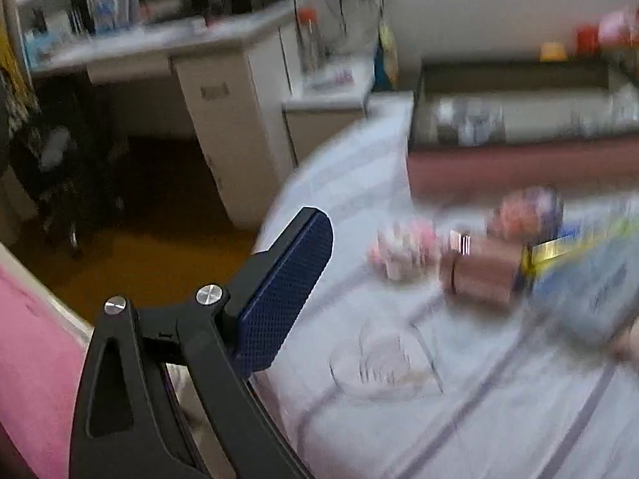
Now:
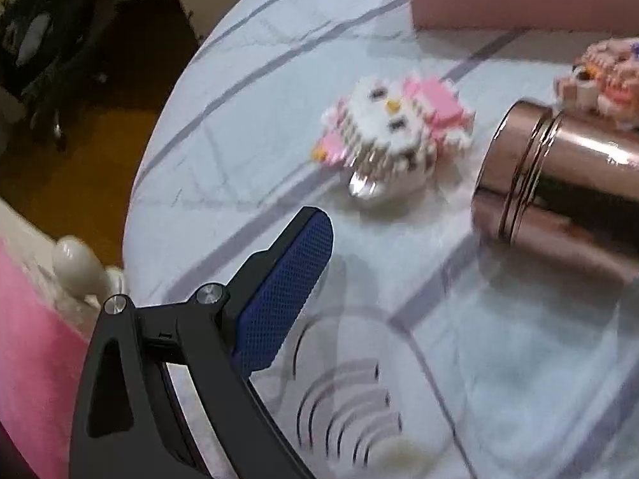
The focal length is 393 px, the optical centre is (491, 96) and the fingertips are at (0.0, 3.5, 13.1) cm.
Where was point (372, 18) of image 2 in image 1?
[389, 197]
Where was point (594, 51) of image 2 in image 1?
[505, 202]
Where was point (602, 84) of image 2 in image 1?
[504, 219]
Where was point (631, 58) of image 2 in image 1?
[519, 208]
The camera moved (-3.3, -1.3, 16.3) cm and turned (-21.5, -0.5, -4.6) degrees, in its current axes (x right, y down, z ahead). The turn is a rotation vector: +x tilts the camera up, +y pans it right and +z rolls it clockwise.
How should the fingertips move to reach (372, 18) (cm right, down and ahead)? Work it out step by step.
Same point in image 1: (389, 197)
Lens distortion: too large to triangulate
Depth by eye ≈ 20.3 cm
Right of the camera ≈ -6.5 cm
Down from the camera ≈ -4.2 cm
Offset = (right, down, depth) − fingertips = (-6.5, -4.2, 20.3) − (0.0, 3.5, 13.1) = (-6.5, -7.7, 7.2) cm
If I closed now, would that point be between the fingertips? no
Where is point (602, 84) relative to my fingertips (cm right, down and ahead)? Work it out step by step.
Same point in image 1: (504, 219)
Lens distortion: small
With the camera's turn undone = (504, 219) rotated by (21.5, 0.5, 4.6) degrees = (503, 69)
Disparity in x = 503 − 602 = -99 px
Pixels from centre = 503 − 491 = 12 px
Depth = (focal length × move right − pixels from centre × move ahead) ÷ disparity = (393 × (-3.3) − 12 × 16.3) ÷ (-99) = (-1296.9 − 195.6) ÷ (-99) = -1492.5 ÷ (-99) = 15.1 cm
Right of the camera = (x − centre x) × depth ÷ focal length = (602 − 491) × 15.1 ÷ 393 = 4.3 cm
Down from the camera = (y − centre y) × depth ÷ focal length = (84 − 96) × 15.1 ÷ 393 = -0.5 cm
Offset = (right, down, depth) − fingertips = (4.3, -0.5, 15.1) − (0.0, 3.5, 13.1) = (4.3, -4.0, 2.0) cm
If I closed now, would that point be between the fingertips? no
